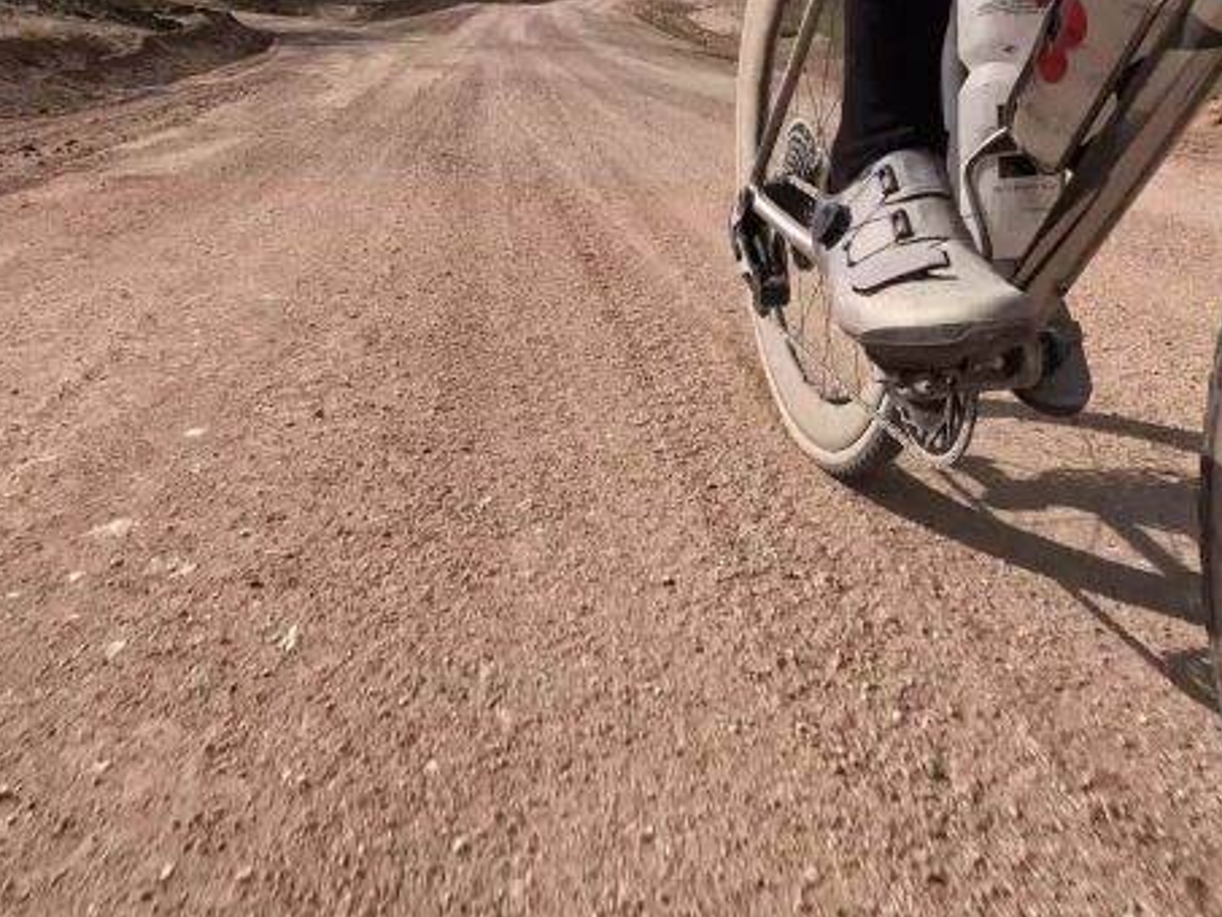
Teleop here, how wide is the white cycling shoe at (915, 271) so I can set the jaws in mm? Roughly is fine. approx. 107 millimetres
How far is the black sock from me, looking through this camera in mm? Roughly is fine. approx. 913 millimetres
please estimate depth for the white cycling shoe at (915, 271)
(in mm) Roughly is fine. approx. 796 millimetres
